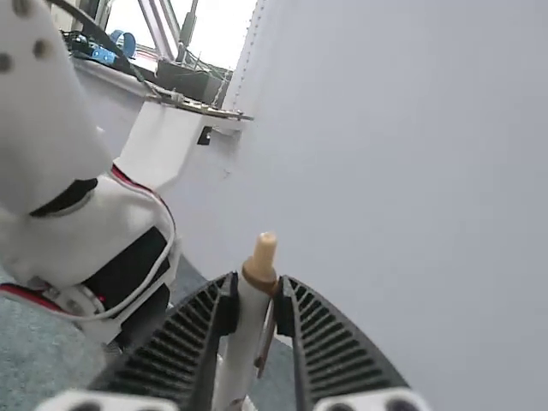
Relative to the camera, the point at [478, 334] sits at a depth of 439 millimeters.
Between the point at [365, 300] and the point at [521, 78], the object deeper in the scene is the point at [365, 300].
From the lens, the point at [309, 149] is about 584 millimeters away.
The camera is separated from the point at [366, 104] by 533 millimeters.
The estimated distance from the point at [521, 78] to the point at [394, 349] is 353 millimeters.
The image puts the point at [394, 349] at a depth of 497 millimeters.
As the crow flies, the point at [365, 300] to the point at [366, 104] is 269 millimeters.
